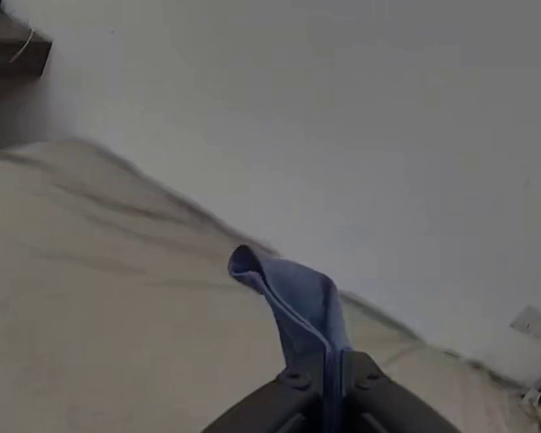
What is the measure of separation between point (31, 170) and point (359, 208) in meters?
0.95

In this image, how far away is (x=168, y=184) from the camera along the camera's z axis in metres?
1.21

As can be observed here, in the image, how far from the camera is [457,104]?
0.92 meters

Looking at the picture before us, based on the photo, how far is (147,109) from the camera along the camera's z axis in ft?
3.74

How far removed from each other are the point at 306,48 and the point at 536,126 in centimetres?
70.9

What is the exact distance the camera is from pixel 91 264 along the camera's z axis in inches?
30.68

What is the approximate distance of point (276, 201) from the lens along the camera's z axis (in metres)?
1.14

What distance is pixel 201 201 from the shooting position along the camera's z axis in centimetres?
119.6

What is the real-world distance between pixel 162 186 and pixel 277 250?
17.01 inches

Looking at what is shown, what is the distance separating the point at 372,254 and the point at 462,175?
1.203 ft

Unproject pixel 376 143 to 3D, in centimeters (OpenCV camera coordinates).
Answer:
(29.6, -20.5, 100.8)

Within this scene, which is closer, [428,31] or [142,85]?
[428,31]

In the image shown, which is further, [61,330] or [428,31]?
[428,31]

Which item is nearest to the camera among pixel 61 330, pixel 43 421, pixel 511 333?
pixel 43 421

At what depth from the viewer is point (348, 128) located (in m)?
1.01

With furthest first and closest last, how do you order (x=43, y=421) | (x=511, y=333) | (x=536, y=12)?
(x=511, y=333)
(x=536, y=12)
(x=43, y=421)

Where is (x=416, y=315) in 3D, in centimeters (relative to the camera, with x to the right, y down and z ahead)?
(47.9, 33.8, 115.6)

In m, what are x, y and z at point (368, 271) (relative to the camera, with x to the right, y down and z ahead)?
(0.304, 0.176, 1.142)

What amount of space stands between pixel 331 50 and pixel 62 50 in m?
0.96

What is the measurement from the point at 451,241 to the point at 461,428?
1.839 feet

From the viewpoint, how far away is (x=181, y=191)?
120.2cm

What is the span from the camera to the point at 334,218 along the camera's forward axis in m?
1.11
